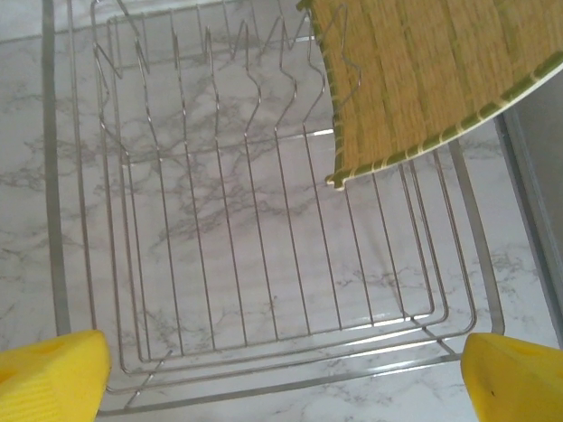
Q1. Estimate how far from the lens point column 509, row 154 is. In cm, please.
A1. 40.6 centimeters

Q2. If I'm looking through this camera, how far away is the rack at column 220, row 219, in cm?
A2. 37.6 centimeters

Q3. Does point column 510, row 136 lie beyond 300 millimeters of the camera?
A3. yes

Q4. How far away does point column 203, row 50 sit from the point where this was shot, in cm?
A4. 40.7 centimeters

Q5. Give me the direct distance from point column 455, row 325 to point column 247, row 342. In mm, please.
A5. 208 millimeters

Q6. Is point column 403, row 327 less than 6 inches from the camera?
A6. no

